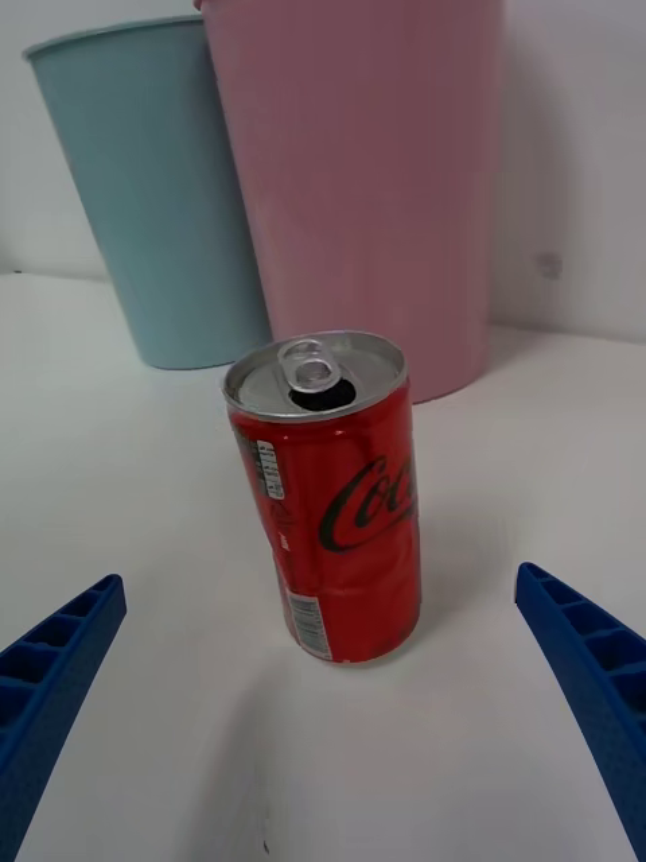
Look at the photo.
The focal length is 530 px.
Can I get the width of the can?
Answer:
4.8 centimetres.
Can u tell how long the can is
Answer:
11.2 centimetres.
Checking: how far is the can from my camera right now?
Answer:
14.3 centimetres.
